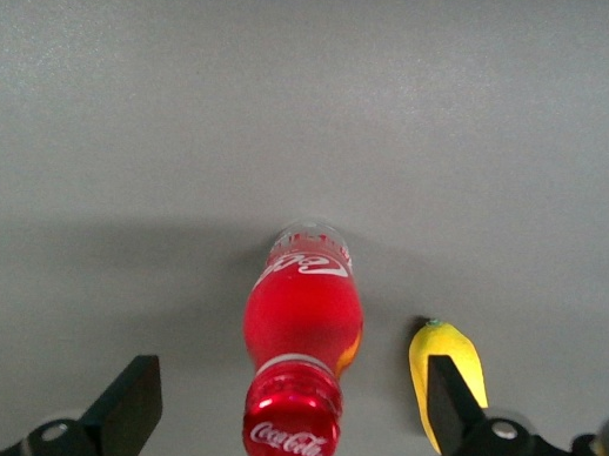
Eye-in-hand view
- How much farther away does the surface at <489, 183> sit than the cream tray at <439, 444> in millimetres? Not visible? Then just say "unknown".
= unknown
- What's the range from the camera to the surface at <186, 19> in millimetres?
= 276
